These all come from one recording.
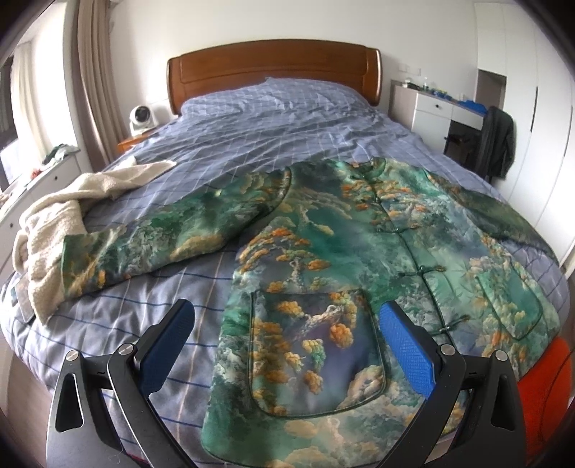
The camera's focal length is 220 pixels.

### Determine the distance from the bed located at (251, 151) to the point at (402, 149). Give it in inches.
22.8 inches

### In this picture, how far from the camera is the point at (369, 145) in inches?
29.5 inches

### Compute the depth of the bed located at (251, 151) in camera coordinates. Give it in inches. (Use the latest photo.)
25.3 inches

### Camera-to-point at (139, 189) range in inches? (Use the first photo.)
18.9 inches

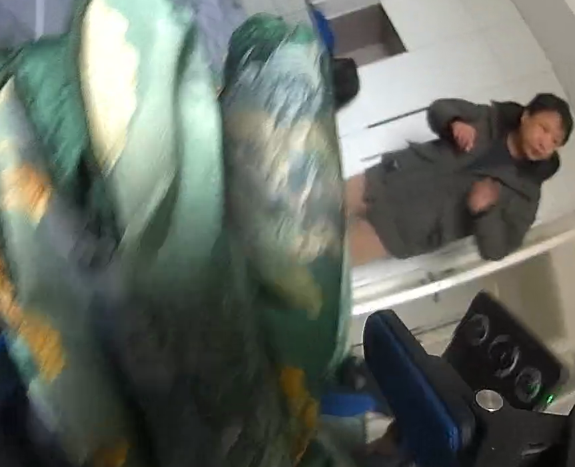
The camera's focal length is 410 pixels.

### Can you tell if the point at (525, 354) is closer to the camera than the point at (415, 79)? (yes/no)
yes

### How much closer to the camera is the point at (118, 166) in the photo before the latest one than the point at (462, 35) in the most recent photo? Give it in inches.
71.9 inches

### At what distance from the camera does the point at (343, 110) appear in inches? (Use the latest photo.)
100.9 inches

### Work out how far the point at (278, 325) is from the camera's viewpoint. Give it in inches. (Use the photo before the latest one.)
7.8 inches

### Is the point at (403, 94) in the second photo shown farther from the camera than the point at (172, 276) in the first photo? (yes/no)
yes

